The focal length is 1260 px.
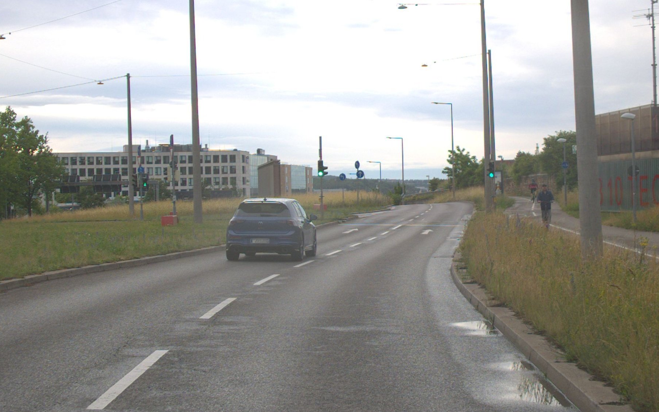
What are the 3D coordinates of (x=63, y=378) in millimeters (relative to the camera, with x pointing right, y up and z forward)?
(-2039, -1317, 9646)

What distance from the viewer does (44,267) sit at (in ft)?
68.6

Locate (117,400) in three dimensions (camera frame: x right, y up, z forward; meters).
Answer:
(-1.48, -1.35, 8.77)

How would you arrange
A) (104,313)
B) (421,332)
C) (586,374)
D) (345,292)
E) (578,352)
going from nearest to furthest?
1. (586,374)
2. (578,352)
3. (421,332)
4. (104,313)
5. (345,292)

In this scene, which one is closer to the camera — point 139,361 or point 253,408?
point 253,408

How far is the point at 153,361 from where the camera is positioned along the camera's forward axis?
35.0 ft

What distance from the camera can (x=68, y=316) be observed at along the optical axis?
46.2 ft

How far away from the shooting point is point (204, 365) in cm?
1037

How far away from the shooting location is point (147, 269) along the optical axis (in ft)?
73.3

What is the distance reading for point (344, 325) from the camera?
44.2ft

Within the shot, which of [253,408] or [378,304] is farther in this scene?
[378,304]

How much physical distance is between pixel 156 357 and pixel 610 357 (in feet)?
12.7

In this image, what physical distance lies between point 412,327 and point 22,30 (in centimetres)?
981

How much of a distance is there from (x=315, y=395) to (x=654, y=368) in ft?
7.72

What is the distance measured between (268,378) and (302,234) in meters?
17.8

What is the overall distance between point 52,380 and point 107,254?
1532 centimetres

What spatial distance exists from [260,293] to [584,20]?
29.5ft

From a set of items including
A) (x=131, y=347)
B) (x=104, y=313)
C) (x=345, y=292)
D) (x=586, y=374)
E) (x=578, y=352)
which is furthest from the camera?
(x=345, y=292)

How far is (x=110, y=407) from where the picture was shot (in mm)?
8395

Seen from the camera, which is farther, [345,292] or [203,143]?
[203,143]

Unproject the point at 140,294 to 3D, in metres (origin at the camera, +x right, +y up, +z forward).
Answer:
(-2.55, -1.19, 16.90)

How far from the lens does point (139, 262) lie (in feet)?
81.5

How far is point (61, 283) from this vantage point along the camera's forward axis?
18877mm
